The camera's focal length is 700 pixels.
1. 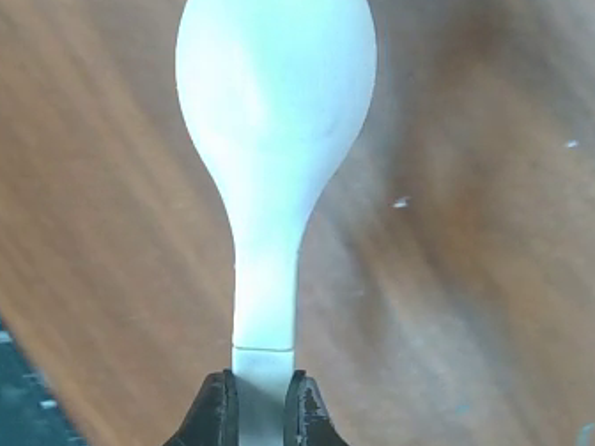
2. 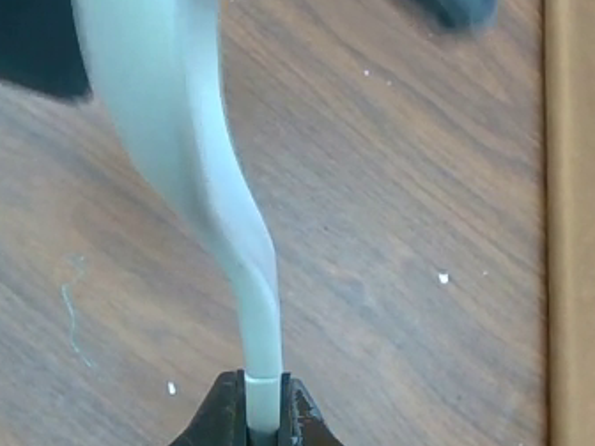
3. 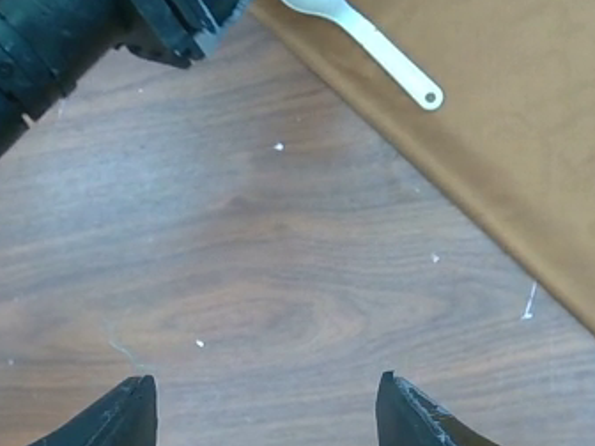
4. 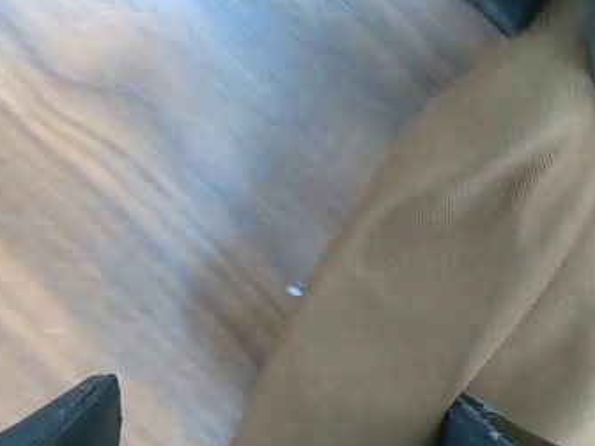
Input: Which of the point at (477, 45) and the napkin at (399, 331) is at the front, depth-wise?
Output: napkin at (399, 331)
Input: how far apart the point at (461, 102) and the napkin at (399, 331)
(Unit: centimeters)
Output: 4.6
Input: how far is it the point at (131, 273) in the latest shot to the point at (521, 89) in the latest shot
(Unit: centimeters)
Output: 10.4
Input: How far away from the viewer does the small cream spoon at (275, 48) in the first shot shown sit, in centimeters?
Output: 11.4
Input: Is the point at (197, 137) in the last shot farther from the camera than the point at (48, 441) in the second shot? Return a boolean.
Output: False
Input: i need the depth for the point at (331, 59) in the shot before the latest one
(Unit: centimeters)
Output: 45.2
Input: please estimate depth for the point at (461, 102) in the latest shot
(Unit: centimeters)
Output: 13.9
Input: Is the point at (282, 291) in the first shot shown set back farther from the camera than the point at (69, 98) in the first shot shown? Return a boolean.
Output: False
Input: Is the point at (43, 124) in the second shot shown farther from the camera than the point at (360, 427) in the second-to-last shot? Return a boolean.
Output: False
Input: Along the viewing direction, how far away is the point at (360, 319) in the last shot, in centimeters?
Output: 13.0
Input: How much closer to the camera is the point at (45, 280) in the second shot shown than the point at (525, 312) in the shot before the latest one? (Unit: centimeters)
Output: 10.8
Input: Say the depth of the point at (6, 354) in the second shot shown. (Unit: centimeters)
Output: 30.6
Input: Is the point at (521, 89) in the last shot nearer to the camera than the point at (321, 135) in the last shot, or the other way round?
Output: point at (521, 89) in the last shot
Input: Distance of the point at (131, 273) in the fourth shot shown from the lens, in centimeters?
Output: 18.2
